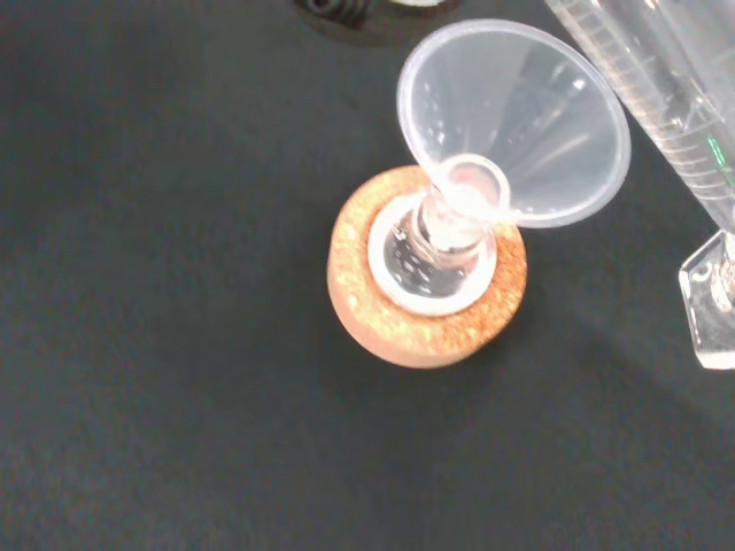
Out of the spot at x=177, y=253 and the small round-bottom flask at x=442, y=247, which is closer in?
The small round-bottom flask at x=442, y=247 is in front.
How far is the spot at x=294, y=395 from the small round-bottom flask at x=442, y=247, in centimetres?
Around 9.0 cm.
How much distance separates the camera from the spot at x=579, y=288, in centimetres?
Around 31.4 cm.
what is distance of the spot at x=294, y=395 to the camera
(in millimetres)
Its depth is about 286 mm.
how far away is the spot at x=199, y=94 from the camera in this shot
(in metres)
Close to 0.318 m.
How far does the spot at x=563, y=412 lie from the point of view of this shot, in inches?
It's 11.7 in away.
